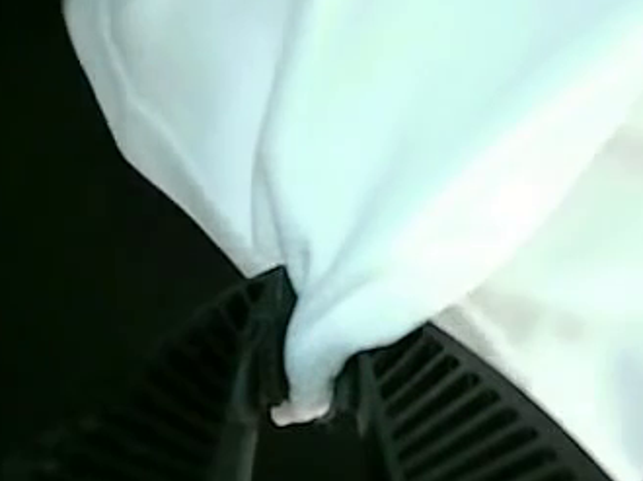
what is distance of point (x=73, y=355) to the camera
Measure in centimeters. Point (x=73, y=355) sits about 21.0 cm away.
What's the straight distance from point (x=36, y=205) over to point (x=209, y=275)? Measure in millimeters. They're about 39 mm apart.
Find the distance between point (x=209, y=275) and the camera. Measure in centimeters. 20.1 cm, roughly.
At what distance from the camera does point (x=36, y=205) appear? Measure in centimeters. The depth is 18.9 cm.
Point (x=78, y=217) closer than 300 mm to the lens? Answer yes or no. Yes
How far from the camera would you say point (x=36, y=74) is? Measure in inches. That's 6.8 in.
